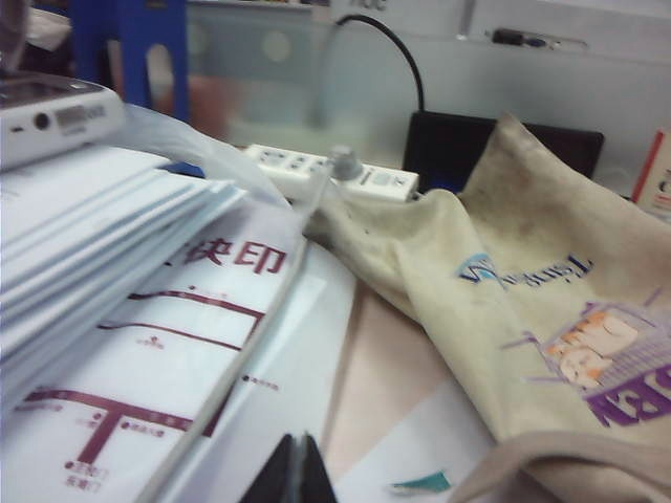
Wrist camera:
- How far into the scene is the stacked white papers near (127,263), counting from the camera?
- Seen from the camera, the stacked white papers near (127,263) lies at a depth of 297 mm.
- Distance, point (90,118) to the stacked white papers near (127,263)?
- Measured in 3D, the distance from point (90,118) to the stacked white papers near (127,263) is 153 mm.
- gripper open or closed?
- The gripper looks closed, with its dark tips close together.
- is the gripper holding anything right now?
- No, nothing is visible in the gripper's grasp.
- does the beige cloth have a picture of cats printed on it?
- Yes, there are orange and white cats printed on the beige cloth.
